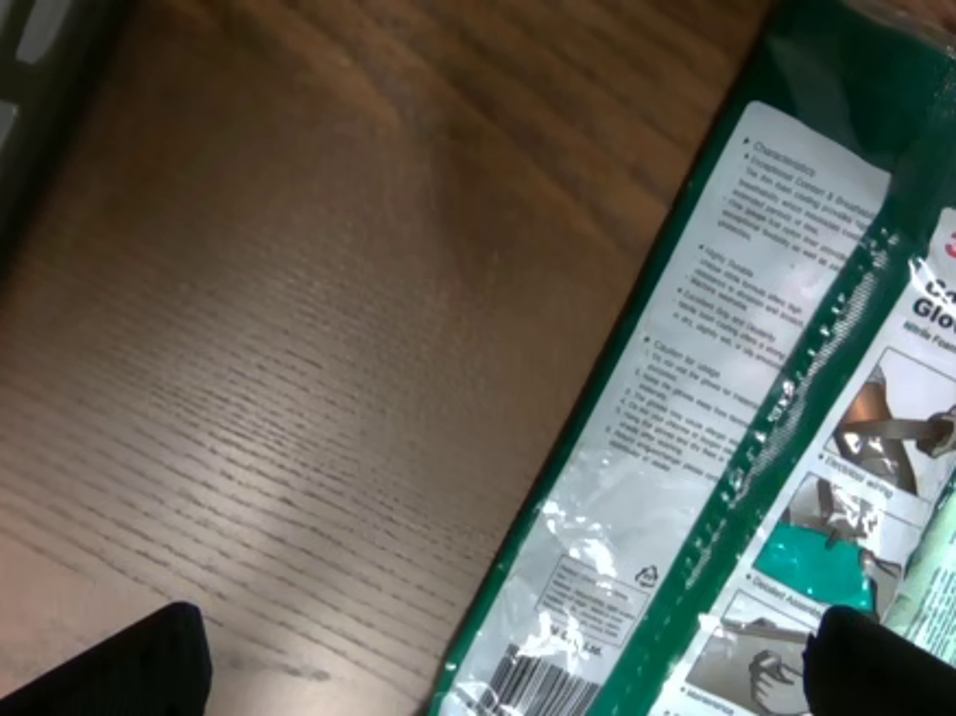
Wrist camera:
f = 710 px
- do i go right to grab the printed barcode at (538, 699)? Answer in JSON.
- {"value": true}
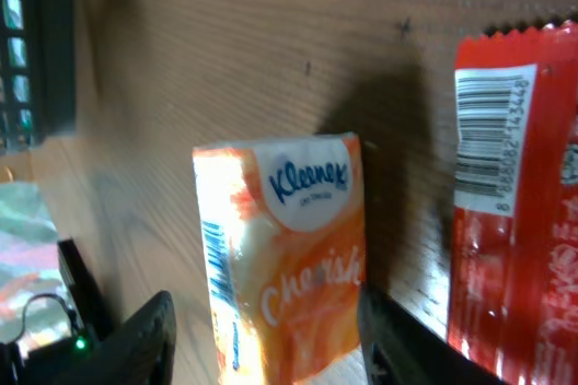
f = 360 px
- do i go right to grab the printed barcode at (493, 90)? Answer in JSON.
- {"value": true}
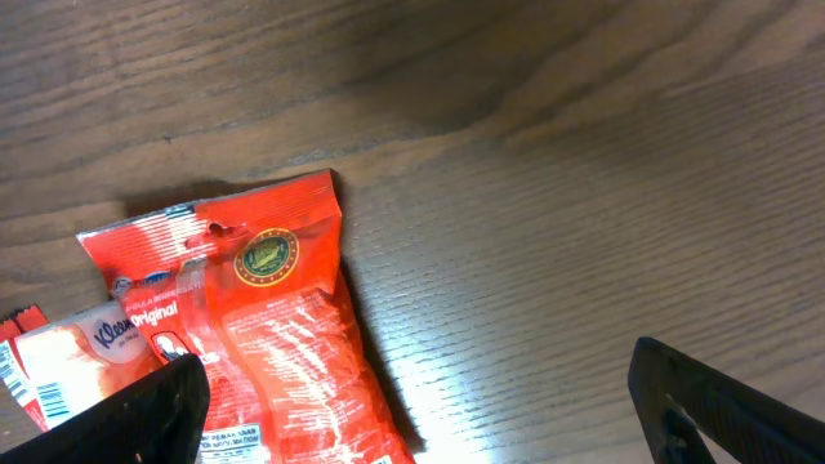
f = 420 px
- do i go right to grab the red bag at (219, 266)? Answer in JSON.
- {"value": false}
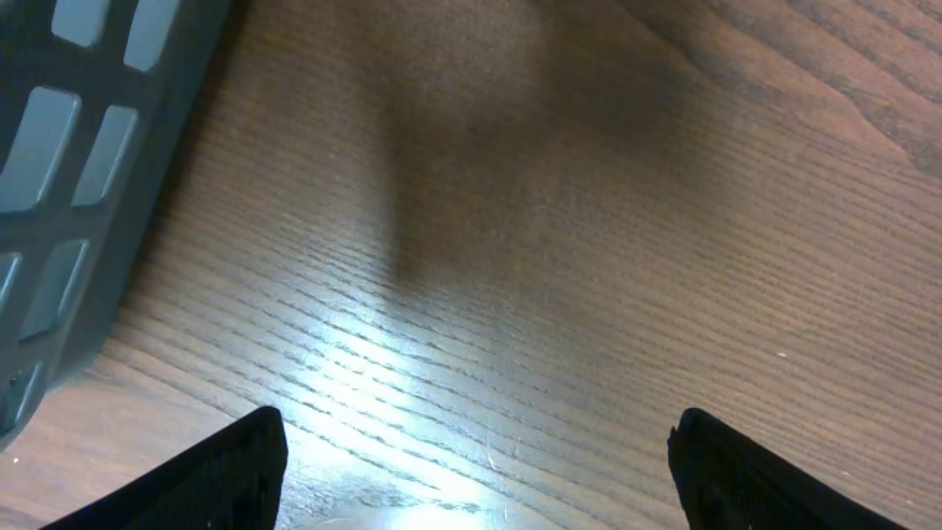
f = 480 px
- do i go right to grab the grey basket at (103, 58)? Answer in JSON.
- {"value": false}
